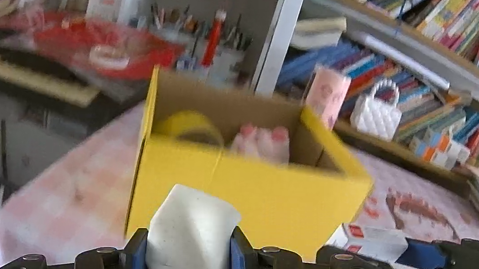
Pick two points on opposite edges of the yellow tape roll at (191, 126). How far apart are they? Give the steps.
True size ≈ 7.3 cm
Opposite edges: (162, 121), (218, 130)
Size in the image = √((218 - 162)² + (130 - 121)²) = 57 px
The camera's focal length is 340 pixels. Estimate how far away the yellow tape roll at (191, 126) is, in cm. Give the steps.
Depth = focal length × true size / size in the image = 340 × 7.3 / 57 = 43.5 cm
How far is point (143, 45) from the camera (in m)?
0.754
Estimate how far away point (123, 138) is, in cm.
50.6
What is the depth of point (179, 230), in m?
0.131
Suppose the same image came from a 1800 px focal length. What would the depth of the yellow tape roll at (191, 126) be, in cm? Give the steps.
Depth = focal length × true size / size in the image = 1800 × 7.3 / 57 = 230.5 cm
